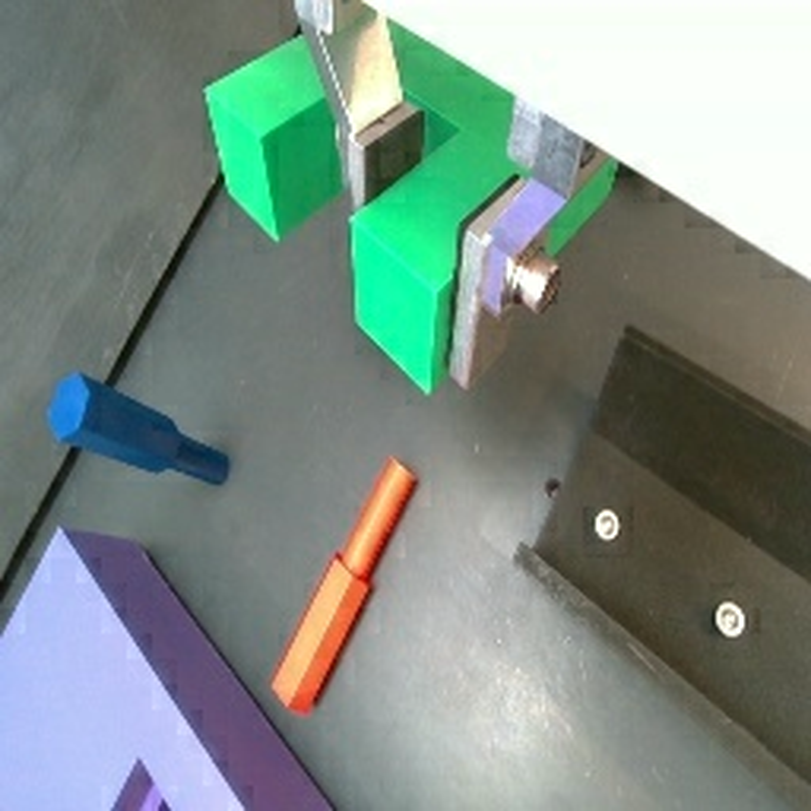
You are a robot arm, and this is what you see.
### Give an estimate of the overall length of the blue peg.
About 9.3 centimeters.

